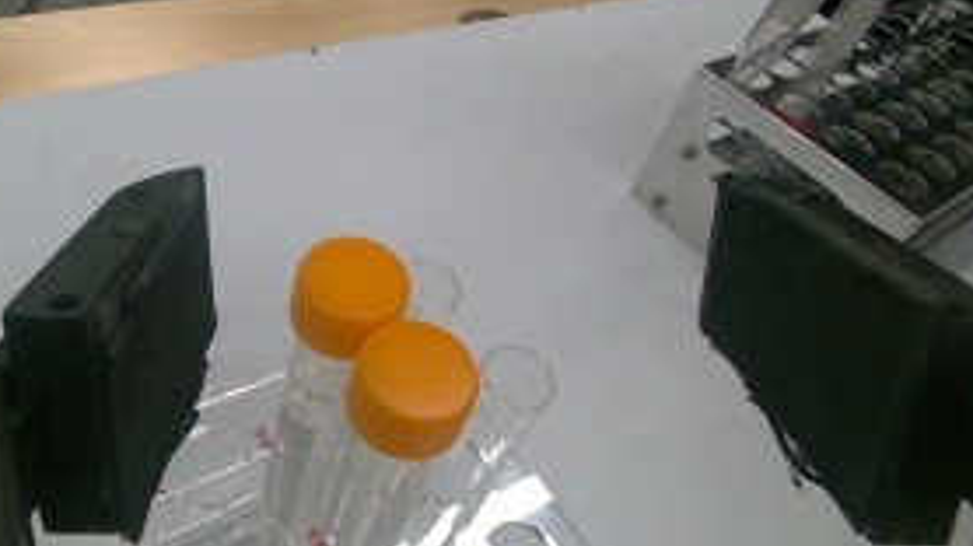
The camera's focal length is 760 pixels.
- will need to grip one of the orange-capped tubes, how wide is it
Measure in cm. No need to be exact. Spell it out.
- Two centimetres.
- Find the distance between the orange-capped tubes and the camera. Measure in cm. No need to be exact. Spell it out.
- Twelve centimetres.
